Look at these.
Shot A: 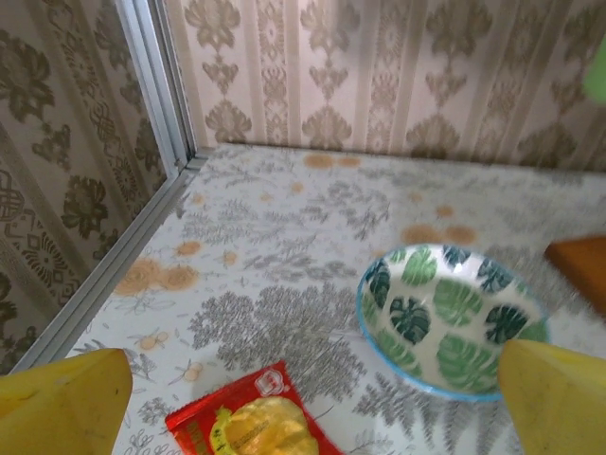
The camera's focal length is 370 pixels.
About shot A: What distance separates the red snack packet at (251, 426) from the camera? 0.224 m.
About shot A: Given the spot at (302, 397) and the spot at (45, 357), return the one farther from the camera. The spot at (45, 357).
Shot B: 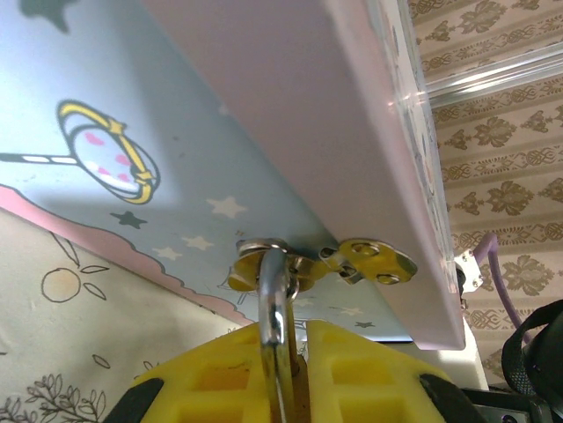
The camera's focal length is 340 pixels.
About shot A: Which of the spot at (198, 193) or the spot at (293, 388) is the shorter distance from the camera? The spot at (293, 388).
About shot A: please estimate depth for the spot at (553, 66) 0.407 m.
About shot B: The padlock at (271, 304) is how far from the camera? 0.064 m.
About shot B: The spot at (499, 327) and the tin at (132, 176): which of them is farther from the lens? The spot at (499, 327).
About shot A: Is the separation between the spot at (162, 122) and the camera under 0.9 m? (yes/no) Yes.
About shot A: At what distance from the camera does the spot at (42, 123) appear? 0.332 m.
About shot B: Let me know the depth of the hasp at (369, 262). 0.069 m.
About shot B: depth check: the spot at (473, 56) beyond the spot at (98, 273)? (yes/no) Yes.
